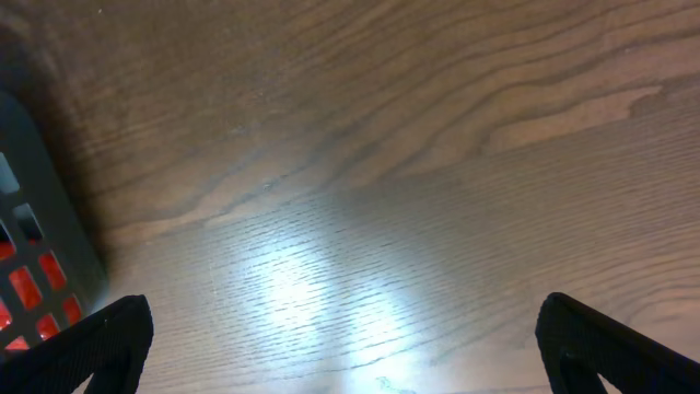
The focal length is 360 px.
more distant: the spot at (575, 354) or the spot at (295, 165) = The spot at (295, 165)
estimated depth of the spot at (324, 26) = 23.8 cm
lens-to-spot at (63, 201) distance = 27.0 cm
the spot at (652, 215) camera depth = 26.6 cm
